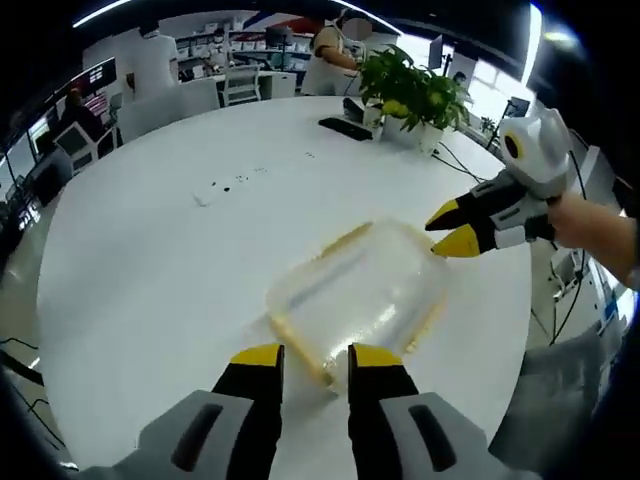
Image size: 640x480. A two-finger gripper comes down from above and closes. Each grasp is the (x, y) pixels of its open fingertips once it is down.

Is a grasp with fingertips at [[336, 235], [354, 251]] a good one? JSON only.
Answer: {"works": true}

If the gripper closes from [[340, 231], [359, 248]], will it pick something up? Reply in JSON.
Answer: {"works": true}

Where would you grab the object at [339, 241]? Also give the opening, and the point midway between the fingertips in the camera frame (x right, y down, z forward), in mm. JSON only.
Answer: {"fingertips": [[341, 232], [358, 248]], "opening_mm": 32, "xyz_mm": [44, -11, 273]}

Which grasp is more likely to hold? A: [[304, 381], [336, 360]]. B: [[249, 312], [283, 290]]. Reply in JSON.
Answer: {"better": "A", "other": "misses"}

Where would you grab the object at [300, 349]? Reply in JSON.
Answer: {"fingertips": [[289, 368], [326, 342]]}

